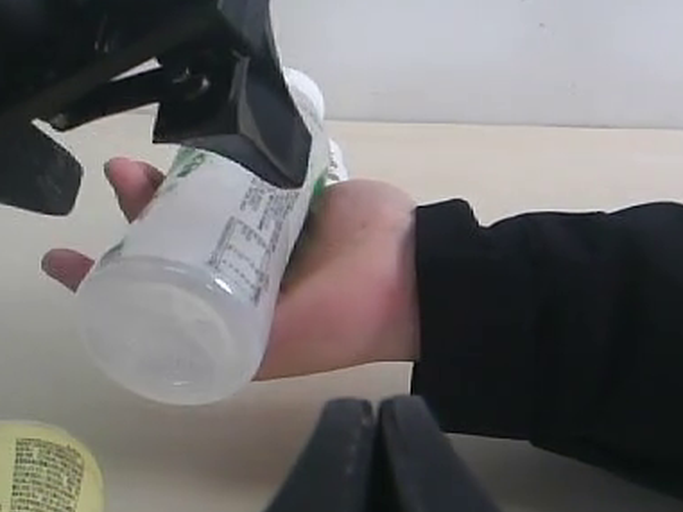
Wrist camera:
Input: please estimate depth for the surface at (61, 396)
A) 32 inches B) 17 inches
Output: B) 17 inches
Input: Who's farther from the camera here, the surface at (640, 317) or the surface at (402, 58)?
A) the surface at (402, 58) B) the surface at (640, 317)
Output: A) the surface at (402, 58)
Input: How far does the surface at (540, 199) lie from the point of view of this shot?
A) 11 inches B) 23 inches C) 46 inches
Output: B) 23 inches
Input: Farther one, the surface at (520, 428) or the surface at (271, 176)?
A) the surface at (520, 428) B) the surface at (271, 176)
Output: A) the surface at (520, 428)
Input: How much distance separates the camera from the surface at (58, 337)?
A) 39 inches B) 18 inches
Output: B) 18 inches
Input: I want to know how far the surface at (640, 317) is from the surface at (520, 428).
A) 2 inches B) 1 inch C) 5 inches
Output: A) 2 inches
